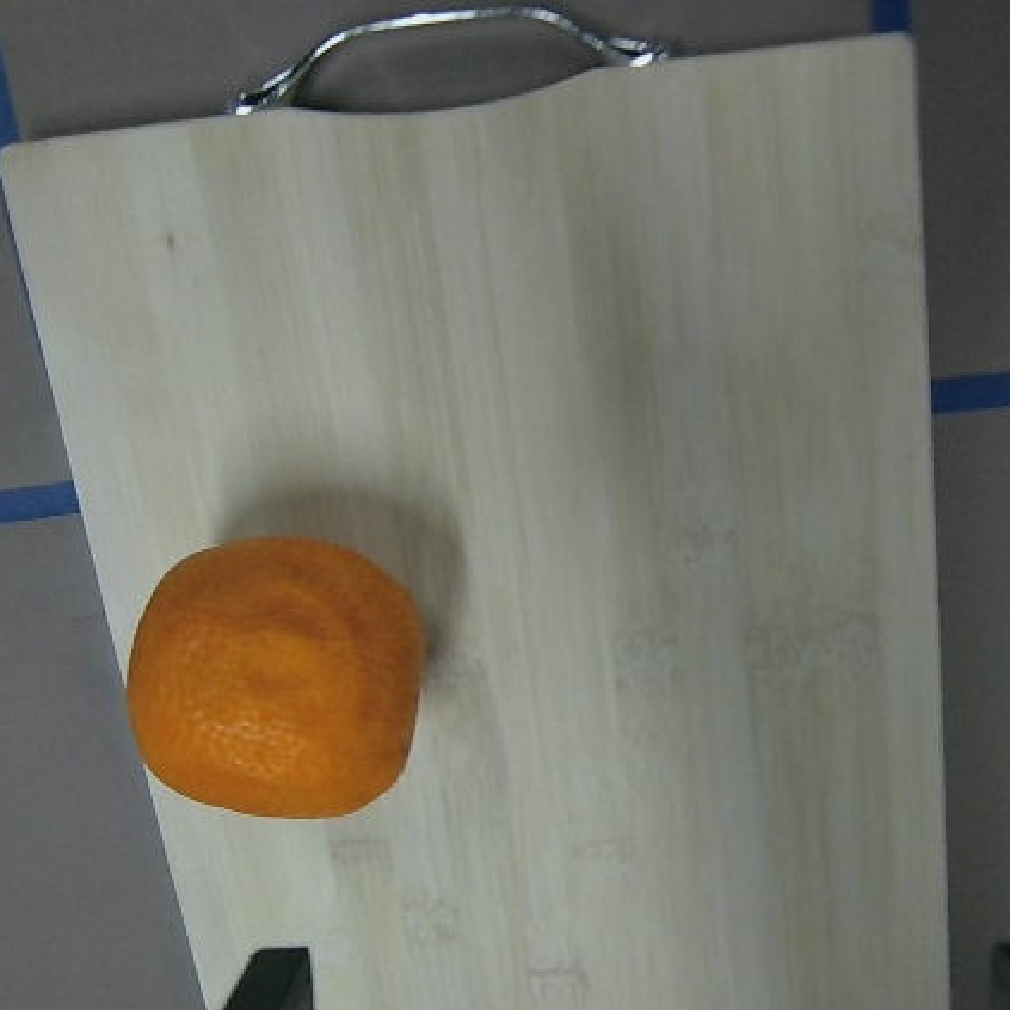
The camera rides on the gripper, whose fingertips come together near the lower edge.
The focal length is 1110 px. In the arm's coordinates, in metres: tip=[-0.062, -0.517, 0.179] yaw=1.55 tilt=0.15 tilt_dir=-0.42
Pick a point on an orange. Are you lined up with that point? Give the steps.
Orange: at (275, 655)
Spot straight below the gripper: (634, 637)
Gap right in the picture ≈ -0.083 m
Gap up in the picture ≈ 0.015 m
Picture right, in the arm's axes = (cos(yaw), sin(yaw)) = (cos(1.55), sin(1.55)) = (0.021, 1.000)
Picture up, in the arm's axes = (-sin(yaw), cos(yaw)) = (-1.000, 0.021)
Move = gap right * picture right + gap up * picture up = -0.083 * (0.021, 1.000) + 0.015 * (-1.000, 0.021) = (-0.017, -0.083) m
New position = tip + move = (-0.062, -0.517) + (-0.017, -0.083) = (-0.079, -0.600) m
Length of the move = sqrt((-0.017)^2 + (-0.083)^2) = 0.085 m
Lined up (within 0.02 m)? 0.085 >= 0.02, so no
